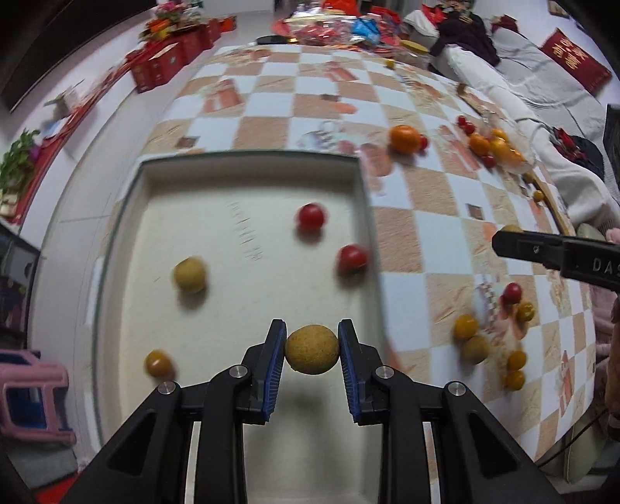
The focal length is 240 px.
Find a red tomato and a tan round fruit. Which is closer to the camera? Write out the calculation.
Red tomato: at (310, 216), depth ≈ 18.0 cm
Tan round fruit: at (310, 351), depth ≈ 10.2 cm
Comparison: 10.2 < 18.0
Closer to the camera: tan round fruit
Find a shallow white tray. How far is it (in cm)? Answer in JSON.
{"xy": [229, 209], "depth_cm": 19.4}
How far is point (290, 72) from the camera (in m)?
0.304
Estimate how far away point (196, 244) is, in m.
0.180
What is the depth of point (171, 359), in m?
0.146
